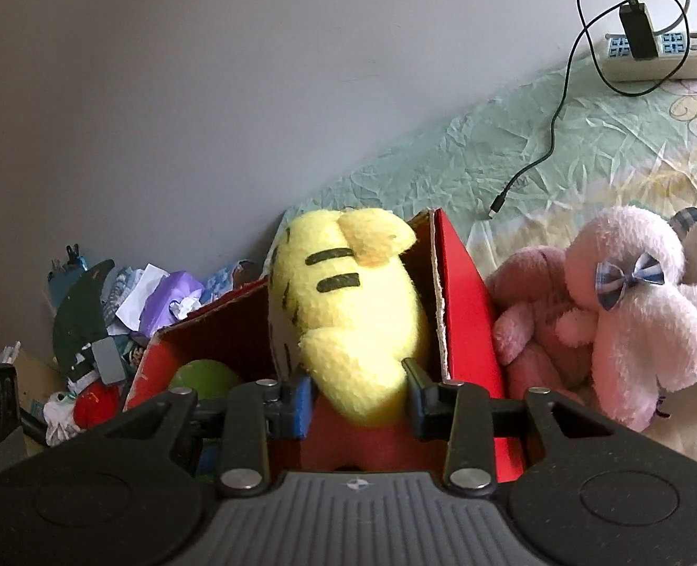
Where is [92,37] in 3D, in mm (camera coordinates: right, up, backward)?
(-460, 426, -479)

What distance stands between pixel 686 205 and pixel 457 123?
14.91 inches

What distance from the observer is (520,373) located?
20.7 cm

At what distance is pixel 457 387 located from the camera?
0.315 feet

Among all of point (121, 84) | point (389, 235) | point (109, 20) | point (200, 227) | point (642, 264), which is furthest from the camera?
point (200, 227)

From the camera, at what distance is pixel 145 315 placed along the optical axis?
655mm

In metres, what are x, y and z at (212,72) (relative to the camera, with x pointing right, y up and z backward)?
(-0.223, 0.337, -0.540)

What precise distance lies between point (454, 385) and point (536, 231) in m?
0.282

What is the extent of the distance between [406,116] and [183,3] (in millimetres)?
409

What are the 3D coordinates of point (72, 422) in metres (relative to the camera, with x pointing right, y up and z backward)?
(-0.596, -0.304, -0.649)

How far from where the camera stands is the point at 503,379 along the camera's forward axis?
0.706ft

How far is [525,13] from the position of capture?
42.9cm

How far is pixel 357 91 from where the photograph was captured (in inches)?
21.85

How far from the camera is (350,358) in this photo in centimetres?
11.0

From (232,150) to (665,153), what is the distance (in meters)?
0.644

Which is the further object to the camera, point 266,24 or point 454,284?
point 266,24

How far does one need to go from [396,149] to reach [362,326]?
1.762 feet

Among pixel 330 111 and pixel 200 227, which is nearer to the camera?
pixel 330 111

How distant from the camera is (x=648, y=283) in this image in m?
0.159

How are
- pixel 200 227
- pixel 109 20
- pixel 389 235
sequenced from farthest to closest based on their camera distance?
pixel 200 227
pixel 109 20
pixel 389 235

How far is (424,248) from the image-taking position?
0.217 meters

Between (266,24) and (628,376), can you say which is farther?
(266,24)

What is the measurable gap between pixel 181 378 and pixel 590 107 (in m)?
0.530
